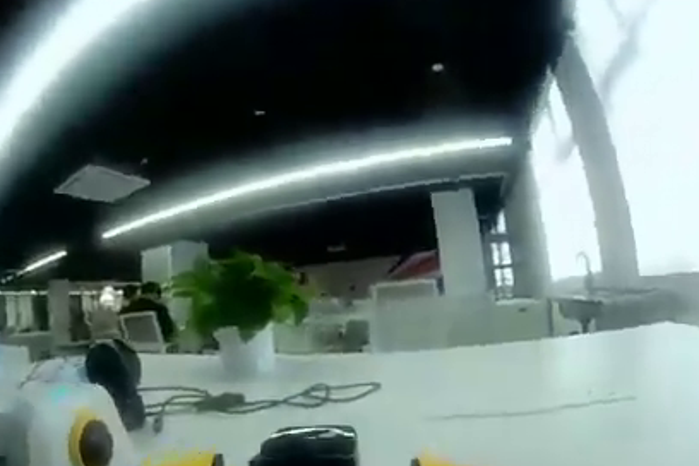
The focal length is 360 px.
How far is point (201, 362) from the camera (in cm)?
117.9
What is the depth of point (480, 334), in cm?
135.2
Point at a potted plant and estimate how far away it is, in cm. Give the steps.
Position in the image: (240, 293)
Edges: (205, 336), (288, 272)
Size in the image = sqrt((288 - 205)**2 + (336 - 272)**2) = 105 px
Real size ~ 25.9 cm
Distance = focal length * real size / size in the image = 360 * 25.9 / 105 = 88.8 cm
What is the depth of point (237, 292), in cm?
82.9
